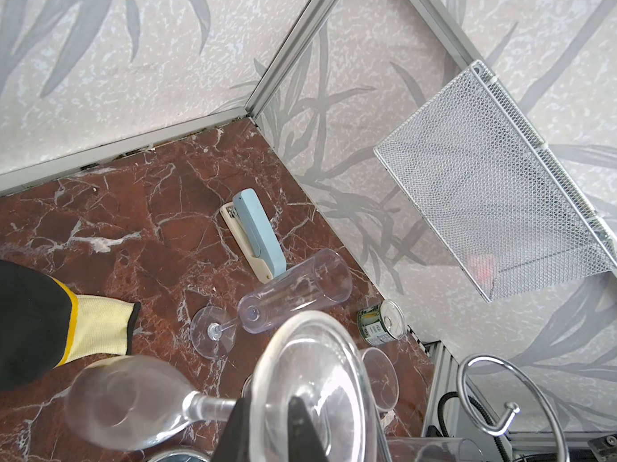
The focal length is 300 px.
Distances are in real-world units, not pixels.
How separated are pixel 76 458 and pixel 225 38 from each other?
566mm

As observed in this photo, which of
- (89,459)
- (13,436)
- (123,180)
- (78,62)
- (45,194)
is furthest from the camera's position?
(123,180)

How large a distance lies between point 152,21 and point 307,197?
0.434 meters

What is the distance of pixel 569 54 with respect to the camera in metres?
0.511

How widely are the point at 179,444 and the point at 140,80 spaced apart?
45.7 cm

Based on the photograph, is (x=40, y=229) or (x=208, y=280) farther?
(x=208, y=280)

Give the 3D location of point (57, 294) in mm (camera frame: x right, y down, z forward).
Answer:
(-272, 64, 289)

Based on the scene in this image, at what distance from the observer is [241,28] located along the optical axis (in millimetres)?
505

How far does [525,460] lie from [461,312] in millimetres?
385

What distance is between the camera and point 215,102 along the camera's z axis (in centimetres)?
63.1

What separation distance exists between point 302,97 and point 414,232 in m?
0.386

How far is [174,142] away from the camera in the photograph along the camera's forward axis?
0.519m

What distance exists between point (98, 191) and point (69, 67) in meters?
0.147

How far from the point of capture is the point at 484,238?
1.922ft

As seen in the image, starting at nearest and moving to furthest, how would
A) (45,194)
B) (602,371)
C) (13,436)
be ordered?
(13,436), (45,194), (602,371)

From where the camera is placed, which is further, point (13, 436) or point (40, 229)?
point (40, 229)

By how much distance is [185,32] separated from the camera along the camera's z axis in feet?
1.356

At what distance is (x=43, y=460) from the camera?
248 mm

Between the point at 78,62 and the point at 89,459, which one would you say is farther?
the point at 78,62

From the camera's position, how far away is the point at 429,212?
569mm

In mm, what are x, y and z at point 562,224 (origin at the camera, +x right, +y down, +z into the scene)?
(405, -7, 547)

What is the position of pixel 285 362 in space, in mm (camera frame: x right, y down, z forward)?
(-8, 41, 97)

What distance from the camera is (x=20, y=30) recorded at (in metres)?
0.251
